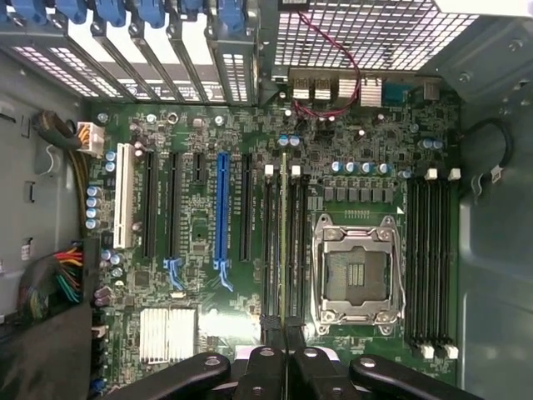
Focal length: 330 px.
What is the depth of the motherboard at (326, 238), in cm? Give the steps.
Physical span: about 30.6 cm
Edges: (101, 241), (456, 237)
Span in the image = sqrt((456 - 101)^2 + (241 - 237)^2) = 355 px
Distance from the camera = focal length * physical span / span in the image = 330 * 30.6 / 355 = 28.4 cm
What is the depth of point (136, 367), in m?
0.277
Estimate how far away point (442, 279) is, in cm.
28.1
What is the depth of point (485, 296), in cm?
25.4
